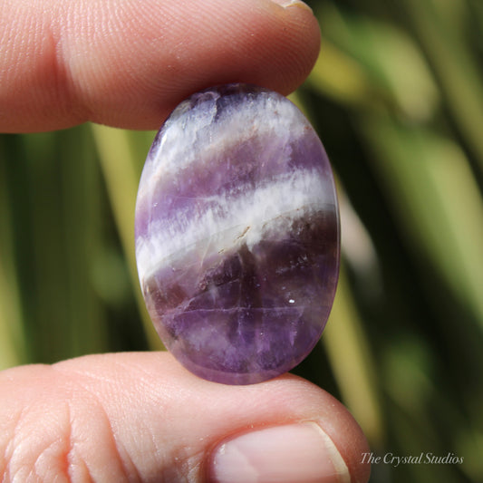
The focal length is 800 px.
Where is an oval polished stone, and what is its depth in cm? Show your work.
Location: (238, 234)
Opposite edges: (233, 84), (241, 383)
Size in the image = sqrt((241 - 233)^2 + (383 - 84)^2) = 299 px
Physical size: about 3.2 cm
Depth = focal length * physical size / size in the image = 800 * 3.2 / 299 = 8.6 cm
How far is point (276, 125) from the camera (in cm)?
8.7
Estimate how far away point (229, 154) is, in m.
0.086
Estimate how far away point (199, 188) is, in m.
0.085
